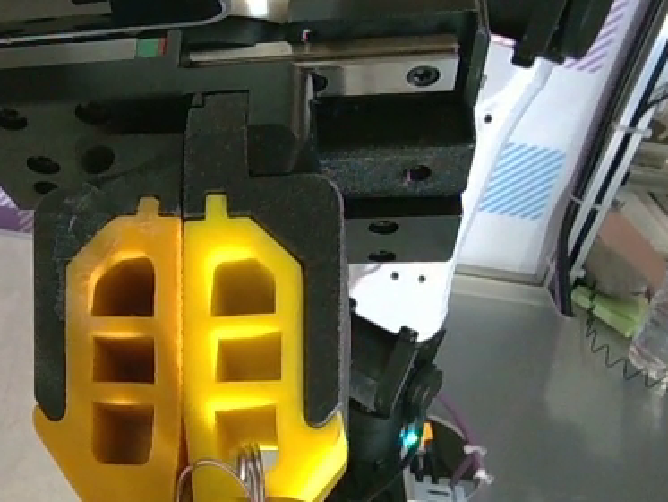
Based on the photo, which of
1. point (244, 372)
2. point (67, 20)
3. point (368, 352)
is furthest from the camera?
point (368, 352)

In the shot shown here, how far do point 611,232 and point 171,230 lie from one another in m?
0.91

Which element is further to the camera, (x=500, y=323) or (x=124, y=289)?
(x=500, y=323)

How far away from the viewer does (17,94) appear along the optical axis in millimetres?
117

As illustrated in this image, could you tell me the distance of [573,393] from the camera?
27.95 inches

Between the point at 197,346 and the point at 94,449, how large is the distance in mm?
24

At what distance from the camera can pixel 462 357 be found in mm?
723

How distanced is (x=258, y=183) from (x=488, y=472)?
544 mm

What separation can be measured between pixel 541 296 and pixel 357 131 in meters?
0.75

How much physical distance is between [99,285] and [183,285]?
15mm

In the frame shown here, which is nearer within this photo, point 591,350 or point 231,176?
point 231,176

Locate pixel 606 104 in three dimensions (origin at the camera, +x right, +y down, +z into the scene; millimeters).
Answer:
(279, -150, 764)

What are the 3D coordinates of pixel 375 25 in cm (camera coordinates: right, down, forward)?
(0.7, -3.9, 12.4)

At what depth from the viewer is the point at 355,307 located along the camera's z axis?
49.1cm

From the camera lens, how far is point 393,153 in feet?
0.46

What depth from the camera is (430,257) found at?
171 millimetres

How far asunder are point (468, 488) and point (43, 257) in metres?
0.53

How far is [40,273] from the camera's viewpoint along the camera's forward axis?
0.11 metres

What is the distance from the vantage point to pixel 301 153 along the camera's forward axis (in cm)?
11.1

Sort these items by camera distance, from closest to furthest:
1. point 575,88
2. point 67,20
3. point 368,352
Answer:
point 67,20, point 368,352, point 575,88

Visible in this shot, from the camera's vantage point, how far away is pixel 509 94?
42.6 centimetres

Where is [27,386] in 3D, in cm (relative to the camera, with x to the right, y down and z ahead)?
(-26.1, 11.5, 57.1)
